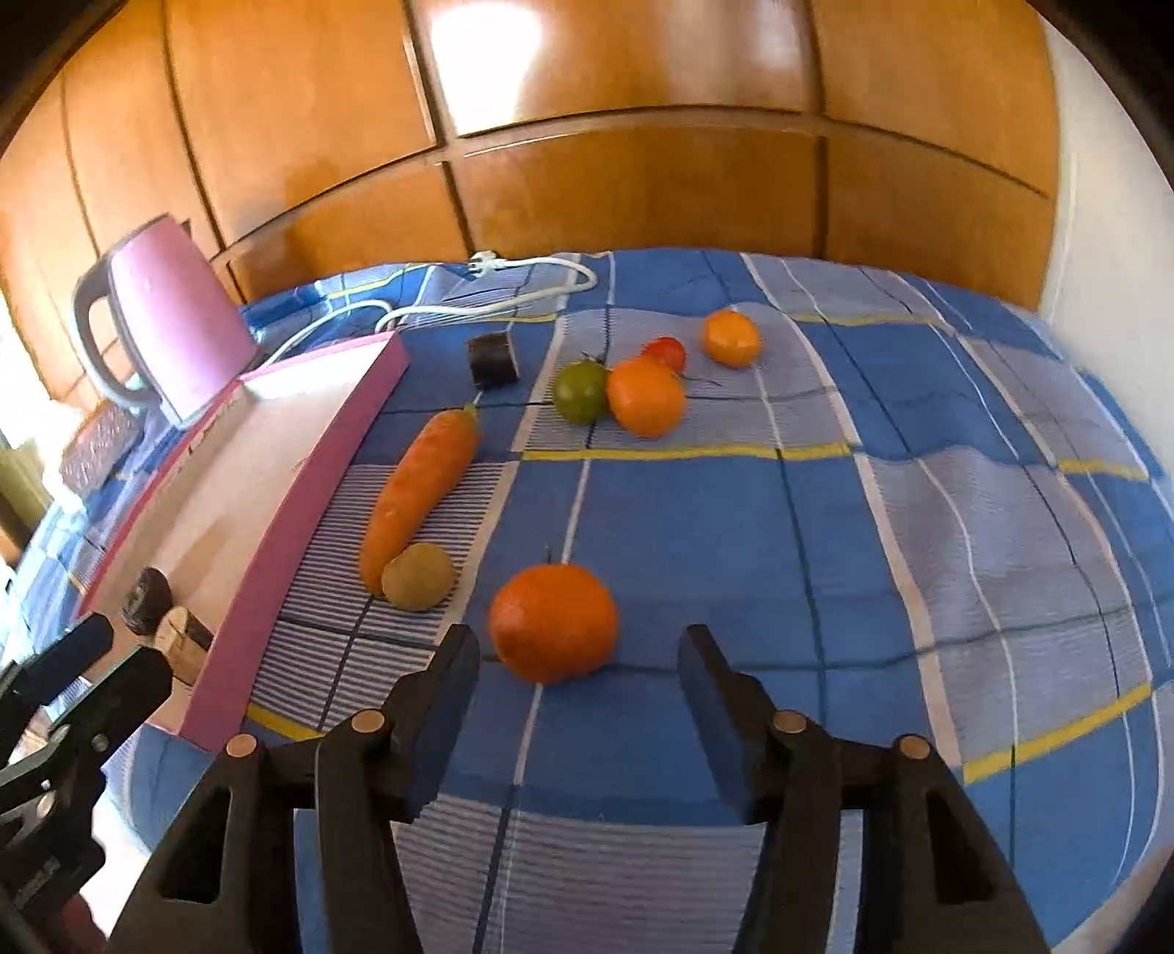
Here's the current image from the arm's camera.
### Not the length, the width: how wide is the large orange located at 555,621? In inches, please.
1.5 in

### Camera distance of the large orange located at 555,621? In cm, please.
11.9 cm

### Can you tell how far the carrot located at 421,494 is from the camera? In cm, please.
19.3 cm

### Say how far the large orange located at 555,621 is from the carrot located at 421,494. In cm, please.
10.4 cm

